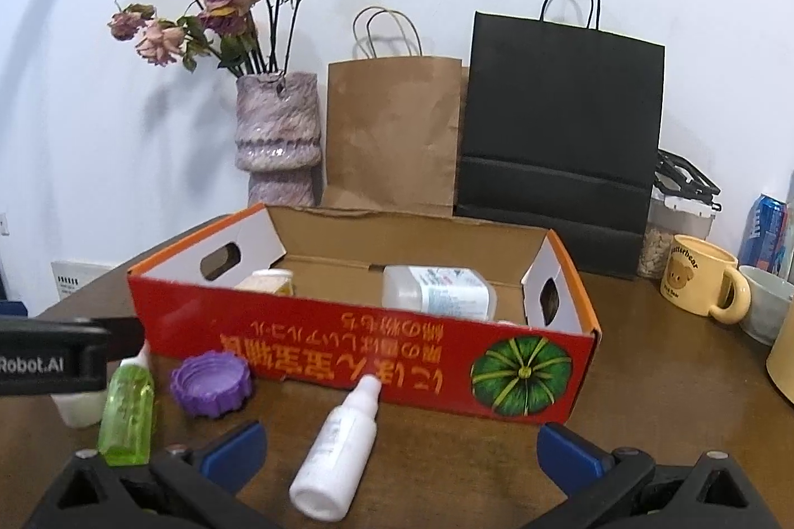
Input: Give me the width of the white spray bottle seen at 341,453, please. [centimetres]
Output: ~2.8 centimetres
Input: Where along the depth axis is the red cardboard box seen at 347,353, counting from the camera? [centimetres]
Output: ~25.0 centimetres
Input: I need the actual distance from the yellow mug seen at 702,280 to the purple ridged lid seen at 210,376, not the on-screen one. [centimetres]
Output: ~51.1 centimetres
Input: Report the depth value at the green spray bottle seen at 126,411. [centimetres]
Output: ~19.4 centimetres
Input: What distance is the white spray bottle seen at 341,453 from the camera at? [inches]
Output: ~7.4 inches
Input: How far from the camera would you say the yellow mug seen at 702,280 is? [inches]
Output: ~15.7 inches
